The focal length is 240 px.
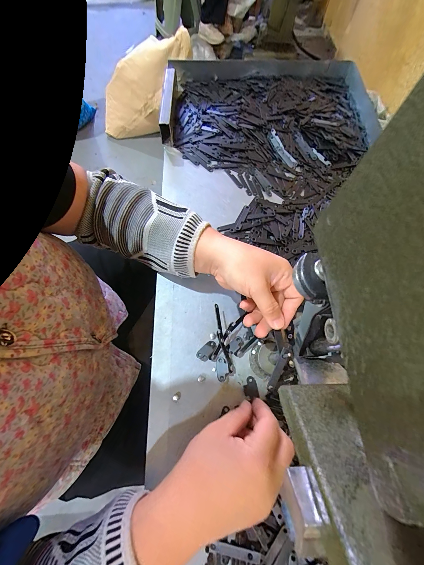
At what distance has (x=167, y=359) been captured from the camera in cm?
30.3

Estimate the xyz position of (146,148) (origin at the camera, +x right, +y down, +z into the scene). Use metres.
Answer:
(-0.424, -0.868, 1.524)

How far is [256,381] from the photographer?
0.964 ft

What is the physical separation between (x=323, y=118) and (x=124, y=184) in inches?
16.03

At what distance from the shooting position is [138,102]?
138.9 cm

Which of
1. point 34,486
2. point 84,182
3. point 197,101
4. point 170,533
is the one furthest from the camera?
point 197,101

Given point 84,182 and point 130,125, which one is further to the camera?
point 130,125

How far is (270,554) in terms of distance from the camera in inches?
8.89

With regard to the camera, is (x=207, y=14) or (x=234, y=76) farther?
(x=207, y=14)

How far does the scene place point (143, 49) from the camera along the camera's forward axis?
128.6 centimetres

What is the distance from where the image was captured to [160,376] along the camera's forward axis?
295 mm

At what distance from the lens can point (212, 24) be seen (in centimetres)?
173.1

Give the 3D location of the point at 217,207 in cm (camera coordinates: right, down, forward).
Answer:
(0.9, -12.6, 39.9)

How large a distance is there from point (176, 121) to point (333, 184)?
12.84 inches

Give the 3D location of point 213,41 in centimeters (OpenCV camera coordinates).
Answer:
(1.0, -180.6, 176.6)

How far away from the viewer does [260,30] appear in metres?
1.725

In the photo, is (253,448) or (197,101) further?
(197,101)

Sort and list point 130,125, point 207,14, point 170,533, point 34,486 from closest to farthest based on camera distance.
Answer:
point 170,533 < point 34,486 < point 130,125 < point 207,14

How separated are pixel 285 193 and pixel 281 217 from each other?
60 millimetres

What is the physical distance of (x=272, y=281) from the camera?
0.266 metres

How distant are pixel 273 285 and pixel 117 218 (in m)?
0.213

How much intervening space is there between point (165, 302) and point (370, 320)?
28.7 centimetres

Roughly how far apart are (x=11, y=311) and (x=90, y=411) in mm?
159
